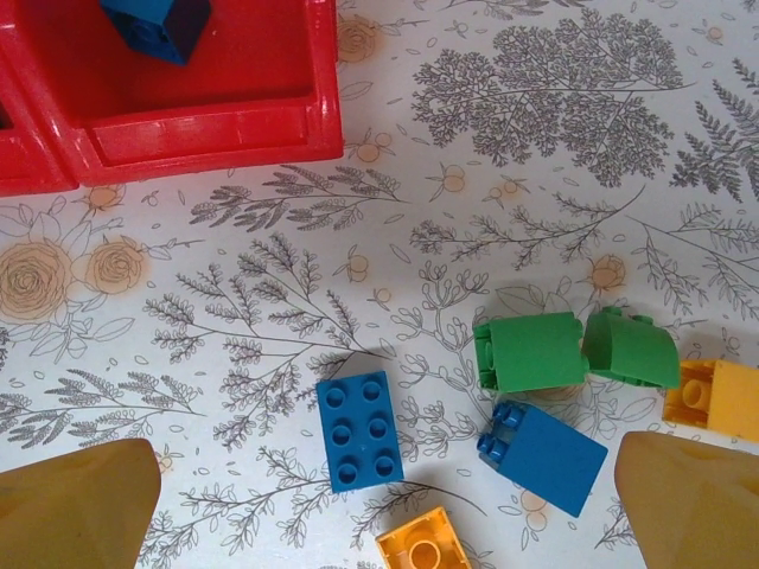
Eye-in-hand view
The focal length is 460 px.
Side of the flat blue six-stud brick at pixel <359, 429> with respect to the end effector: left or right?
Left

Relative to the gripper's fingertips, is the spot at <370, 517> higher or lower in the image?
Lower

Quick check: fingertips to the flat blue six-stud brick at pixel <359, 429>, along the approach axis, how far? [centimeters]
About 8.7 centimeters

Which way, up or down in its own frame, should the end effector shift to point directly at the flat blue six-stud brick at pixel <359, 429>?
Down

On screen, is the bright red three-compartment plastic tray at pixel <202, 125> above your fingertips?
Yes

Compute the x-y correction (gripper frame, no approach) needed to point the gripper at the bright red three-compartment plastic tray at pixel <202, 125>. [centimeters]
7.8 centimeters left / 5.0 centimeters up

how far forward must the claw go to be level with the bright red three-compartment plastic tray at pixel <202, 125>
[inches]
About 5.5 inches

